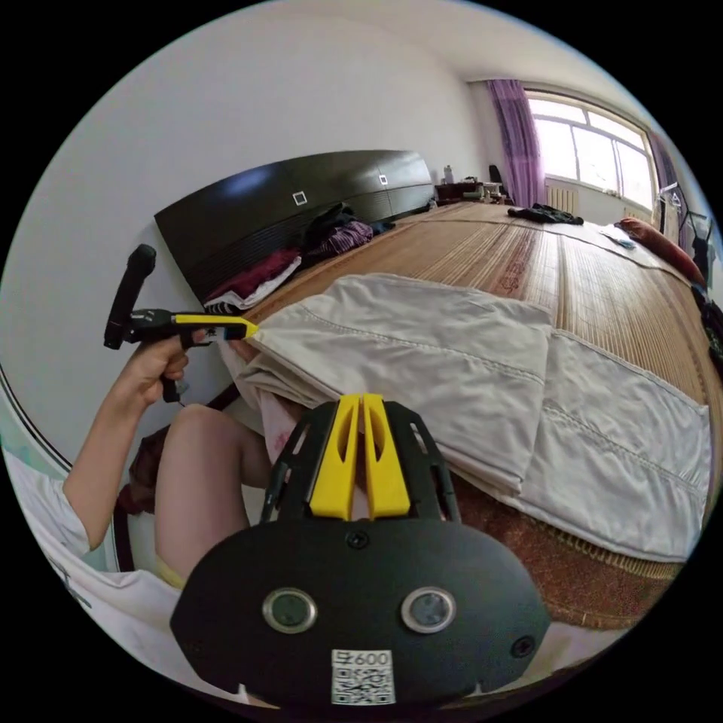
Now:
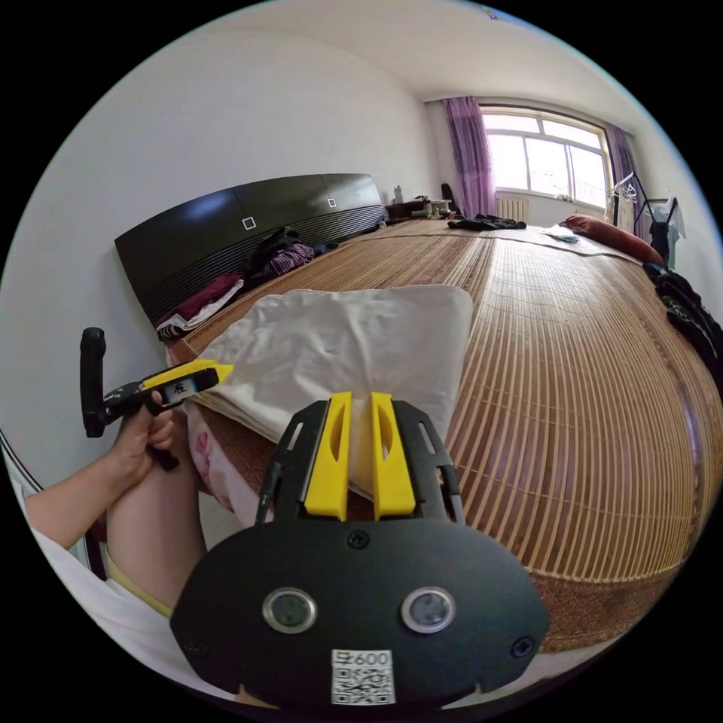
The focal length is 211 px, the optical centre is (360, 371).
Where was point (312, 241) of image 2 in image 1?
[365, 218]
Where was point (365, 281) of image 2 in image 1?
[444, 269]
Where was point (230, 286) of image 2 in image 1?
[288, 263]
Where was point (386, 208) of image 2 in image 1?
[436, 187]
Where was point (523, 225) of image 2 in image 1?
[581, 221]
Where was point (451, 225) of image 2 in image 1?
[511, 213]
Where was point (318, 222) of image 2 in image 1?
[371, 199]
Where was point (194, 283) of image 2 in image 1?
[244, 259]
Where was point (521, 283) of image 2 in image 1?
[597, 294]
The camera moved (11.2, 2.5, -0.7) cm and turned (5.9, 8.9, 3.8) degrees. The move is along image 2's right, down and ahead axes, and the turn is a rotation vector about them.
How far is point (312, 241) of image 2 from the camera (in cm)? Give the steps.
In image 1: (365, 218)
Lens distortion: too large to triangulate
Depth ≈ 138.4 cm
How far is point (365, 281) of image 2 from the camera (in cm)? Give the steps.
In image 1: (444, 269)
Lens distortion: too large to triangulate
Depth ≈ 55.8 cm
